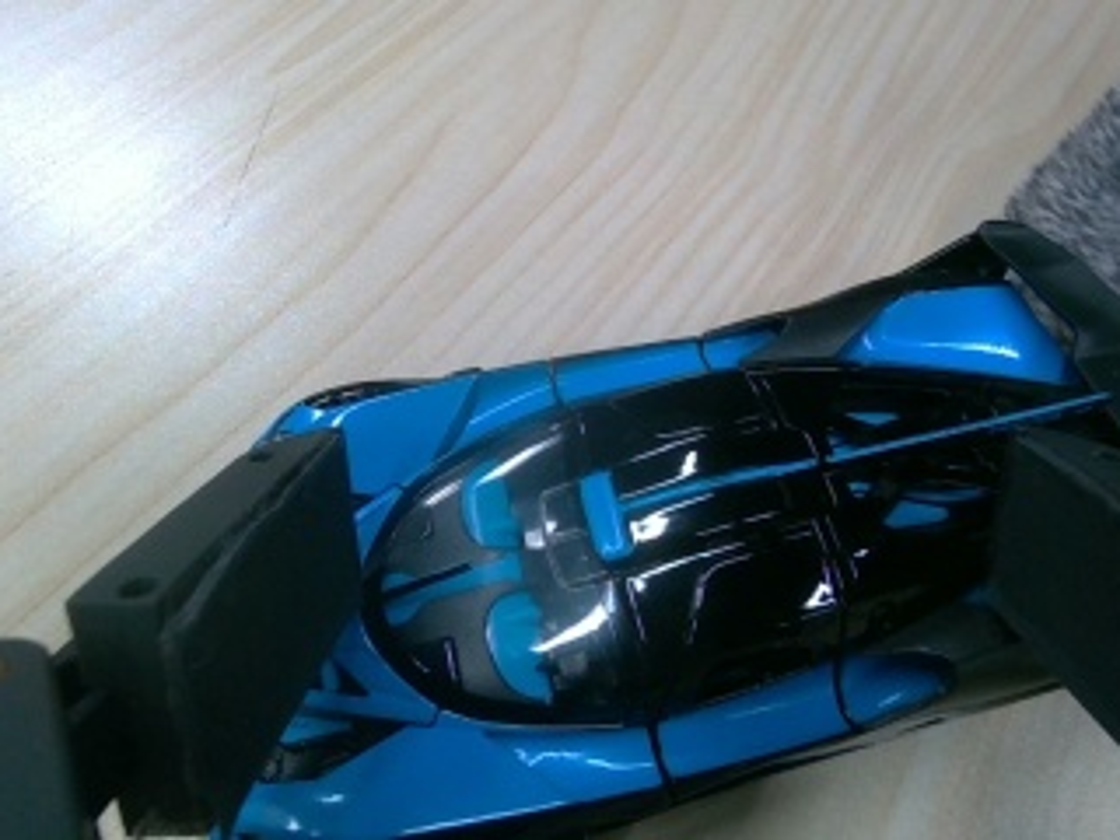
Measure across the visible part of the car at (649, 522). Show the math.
Real size ≈ 6.3 cm
Opposite edges: (607, 351), (715, 790)
Apparent size = √((715 − 607)² + (790 − 351)²) = 452 px
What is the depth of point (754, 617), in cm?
9.3
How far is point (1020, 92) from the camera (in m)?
0.197
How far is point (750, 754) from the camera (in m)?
0.093
